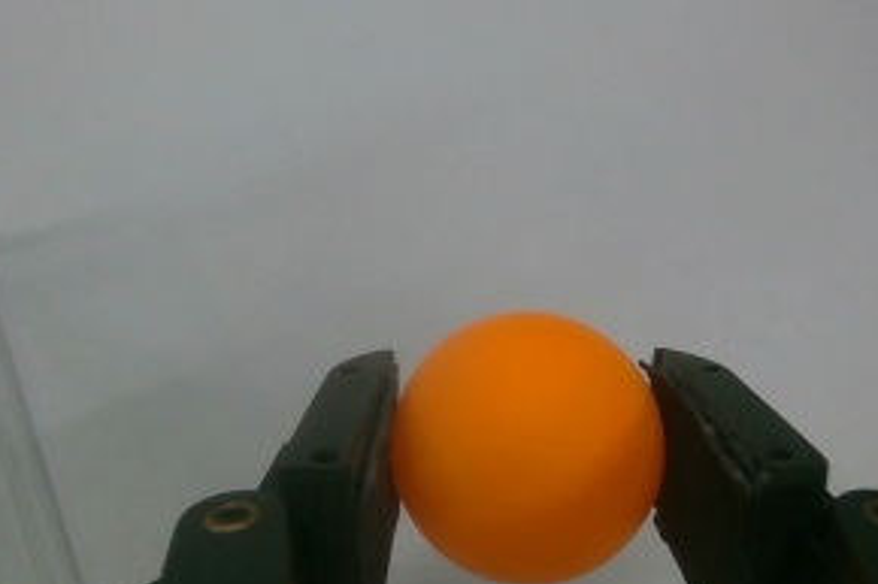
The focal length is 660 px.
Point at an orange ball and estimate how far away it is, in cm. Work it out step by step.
Position in the image: (528, 434)
Edges: (434, 541), (622, 353)
Span in the image = √((622 − 434)² + (541 − 353)²) = 266 px
Physical span ≈ 3.5 cm
Depth = focal length × physical span / span in the image = 660 × 3.5 / 266 = 8.7 cm
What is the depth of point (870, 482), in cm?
19.1
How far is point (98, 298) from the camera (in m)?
0.18
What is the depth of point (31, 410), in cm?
16.4
